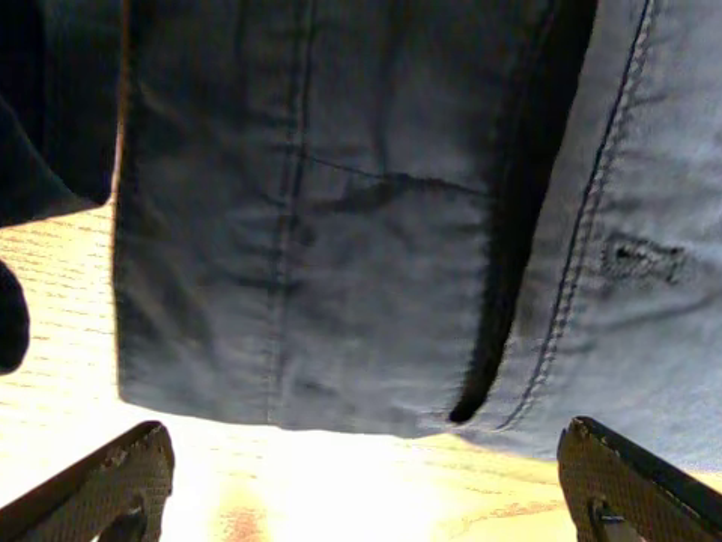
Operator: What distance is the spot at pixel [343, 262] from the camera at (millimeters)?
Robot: 158 millimeters
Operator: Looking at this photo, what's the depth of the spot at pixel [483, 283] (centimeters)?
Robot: 17 centimeters
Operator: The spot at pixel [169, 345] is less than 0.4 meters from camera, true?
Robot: Yes
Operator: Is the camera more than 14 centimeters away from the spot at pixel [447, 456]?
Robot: Yes
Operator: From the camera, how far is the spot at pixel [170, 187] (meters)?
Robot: 0.14 meters
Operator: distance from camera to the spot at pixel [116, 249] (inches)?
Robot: 6 inches
